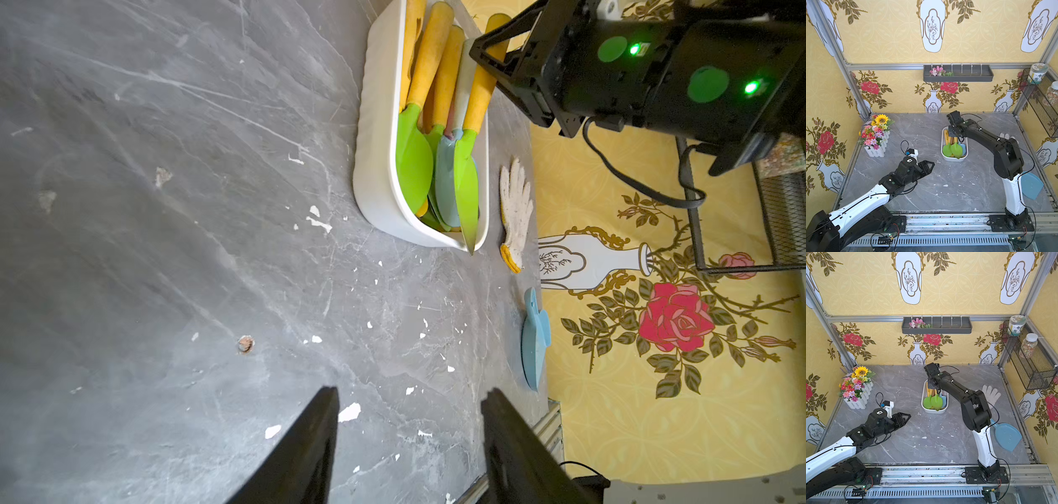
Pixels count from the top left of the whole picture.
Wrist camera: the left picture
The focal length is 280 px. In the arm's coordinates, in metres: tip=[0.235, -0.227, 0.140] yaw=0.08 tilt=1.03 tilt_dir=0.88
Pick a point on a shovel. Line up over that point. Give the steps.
Shovel: at (466, 186)
Where the gripper would land: (246, 356)
Gap right in the picture ≈ 0.178 m
Gap up in the picture ≈ 0.142 m
Picture right, in the arm's axes = (cos(yaw), sin(yaw)) = (cos(0.08), sin(0.08)) = (0.997, 0.080)
Picture up, in the arm's axes = (-sin(yaw), cos(yaw)) = (-0.080, 0.997)
Move = gap right × picture right + gap up × picture up = 0.178 × (0.997, 0.080) + 0.142 × (-0.080, 0.997) = (0.166, 0.156) m
Target = tip + move = (0.235, -0.227) + (0.166, 0.156) = (0.401, -0.071) m
Distance to move = √(0.166² + 0.156²) = 0.228 m
Lined up to begin with (within 0.02 m)? 0.228 ≥ 0.02, so no
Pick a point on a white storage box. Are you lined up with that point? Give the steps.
White storage box: at (375, 175)
Where the gripper would land: (246, 356)
Gap right in the picture ≈ 0.066 m
Gap up in the picture ≈ 0.124 m
Picture right, in the arm's axes = (cos(yaw), sin(yaw)) = (cos(0.08), sin(0.08)) = (0.997, 0.080)
Picture up, in the arm's axes = (-sin(yaw), cos(yaw)) = (-0.080, 0.997)
Move = gap right × picture right + gap up × picture up = 0.066 × (0.997, 0.080) + 0.124 × (-0.080, 0.997) = (0.056, 0.129) m
Target = tip + move = (0.235, -0.227) + (0.056, 0.129) = (0.291, -0.098) m
Distance to move = √(0.056² + 0.129²) = 0.141 m
Lined up (within 0.02 m)? 0.141 ≥ 0.02, so no
